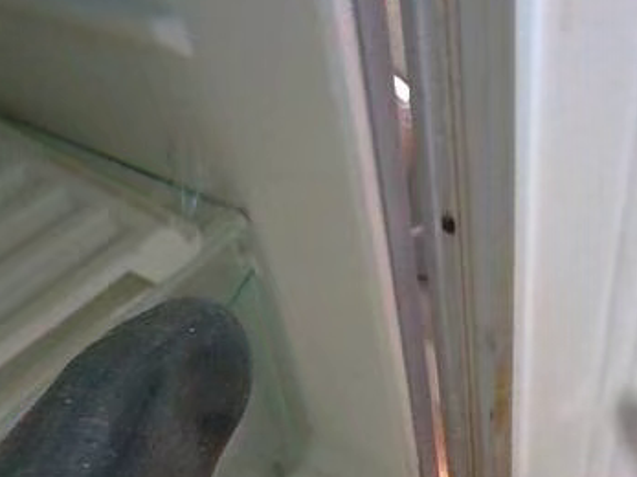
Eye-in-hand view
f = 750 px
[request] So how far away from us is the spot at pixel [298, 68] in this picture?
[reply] 12.4 inches
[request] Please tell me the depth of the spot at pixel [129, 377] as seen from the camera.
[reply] 2.9 inches
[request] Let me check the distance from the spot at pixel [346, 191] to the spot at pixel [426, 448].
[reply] 8.2 inches
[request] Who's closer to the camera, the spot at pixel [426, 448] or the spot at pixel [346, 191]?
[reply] The spot at pixel [346, 191]
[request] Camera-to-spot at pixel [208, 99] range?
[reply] 14.3 inches
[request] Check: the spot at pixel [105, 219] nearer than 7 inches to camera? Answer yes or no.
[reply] No
